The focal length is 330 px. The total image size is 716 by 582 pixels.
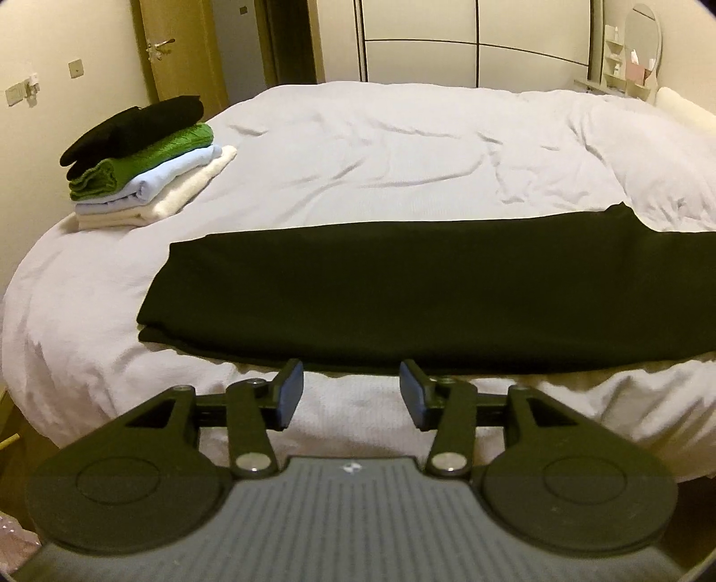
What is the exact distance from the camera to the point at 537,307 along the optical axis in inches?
10.59

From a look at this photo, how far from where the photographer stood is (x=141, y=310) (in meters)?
0.294

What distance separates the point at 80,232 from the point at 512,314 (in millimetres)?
688

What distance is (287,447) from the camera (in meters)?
0.219

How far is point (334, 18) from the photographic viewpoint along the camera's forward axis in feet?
5.898

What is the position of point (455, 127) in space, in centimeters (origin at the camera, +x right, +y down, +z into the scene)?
(26.4, -39.7, 73.7)

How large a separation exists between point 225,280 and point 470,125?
0.744 metres

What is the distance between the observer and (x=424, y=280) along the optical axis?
0.302 meters

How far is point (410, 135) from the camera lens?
27.44 inches

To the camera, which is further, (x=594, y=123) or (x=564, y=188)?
(x=594, y=123)

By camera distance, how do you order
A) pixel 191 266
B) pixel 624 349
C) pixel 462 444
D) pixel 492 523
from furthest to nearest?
1. pixel 191 266
2. pixel 624 349
3. pixel 462 444
4. pixel 492 523

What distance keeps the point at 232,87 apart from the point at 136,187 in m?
2.213

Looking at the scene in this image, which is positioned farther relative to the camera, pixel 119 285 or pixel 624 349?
pixel 119 285

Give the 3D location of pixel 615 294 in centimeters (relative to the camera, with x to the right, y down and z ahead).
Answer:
(27.7, 0.7, 26.9)

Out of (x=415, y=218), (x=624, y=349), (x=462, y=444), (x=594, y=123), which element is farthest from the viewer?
(x=594, y=123)

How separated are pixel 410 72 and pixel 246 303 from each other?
2334 millimetres

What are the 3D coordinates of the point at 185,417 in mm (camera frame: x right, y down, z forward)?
(-43, 34, 75)

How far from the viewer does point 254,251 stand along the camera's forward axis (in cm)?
34.0

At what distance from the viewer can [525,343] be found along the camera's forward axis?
0.244 meters

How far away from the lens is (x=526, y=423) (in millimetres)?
69

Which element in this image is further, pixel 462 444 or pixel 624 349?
pixel 624 349

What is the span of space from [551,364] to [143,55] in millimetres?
2198

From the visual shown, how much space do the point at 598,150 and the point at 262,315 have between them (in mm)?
875
